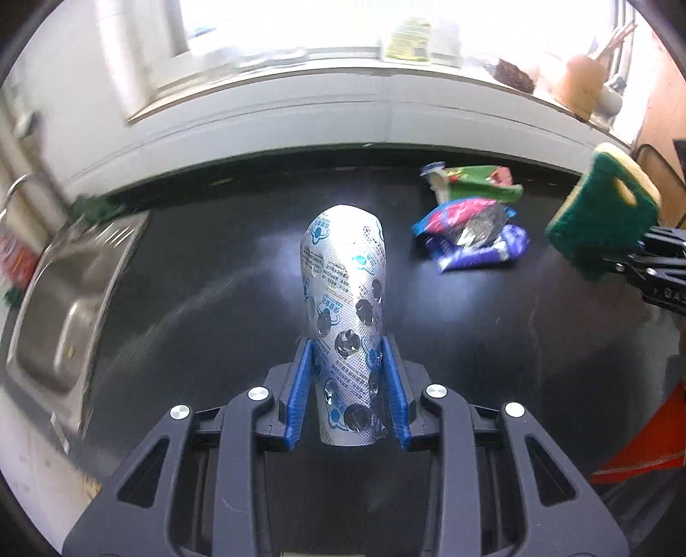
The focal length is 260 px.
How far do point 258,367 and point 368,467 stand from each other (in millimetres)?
139

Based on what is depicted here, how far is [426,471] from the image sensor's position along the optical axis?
177 mm

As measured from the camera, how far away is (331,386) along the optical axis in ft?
0.335

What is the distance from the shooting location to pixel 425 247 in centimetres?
31.5

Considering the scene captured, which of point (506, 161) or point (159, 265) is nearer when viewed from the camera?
point (159, 265)

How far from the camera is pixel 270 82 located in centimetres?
29.0

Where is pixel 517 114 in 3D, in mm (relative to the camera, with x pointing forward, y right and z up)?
(315, 299, 283)

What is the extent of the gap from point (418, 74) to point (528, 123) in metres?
0.226

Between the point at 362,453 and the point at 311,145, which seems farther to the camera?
the point at 311,145

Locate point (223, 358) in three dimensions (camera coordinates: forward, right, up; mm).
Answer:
(241, -123, -82)

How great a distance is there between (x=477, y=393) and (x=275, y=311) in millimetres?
223

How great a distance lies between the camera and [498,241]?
0.964 ft

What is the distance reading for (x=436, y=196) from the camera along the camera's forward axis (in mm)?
372

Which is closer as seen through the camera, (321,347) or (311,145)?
(321,347)

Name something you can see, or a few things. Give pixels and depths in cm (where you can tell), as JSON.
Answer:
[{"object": "white tiled sill", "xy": [386, 99], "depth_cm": 32.4}, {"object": "black countertop", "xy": [215, 279], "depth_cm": 29.7}, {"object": "silver pill blister pack", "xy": [343, 274], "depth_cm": 11.7}, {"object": "steel sink", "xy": [64, 291]}]

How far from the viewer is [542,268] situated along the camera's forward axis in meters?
0.293

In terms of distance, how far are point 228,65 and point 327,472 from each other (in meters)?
0.543

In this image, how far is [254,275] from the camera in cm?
29.7
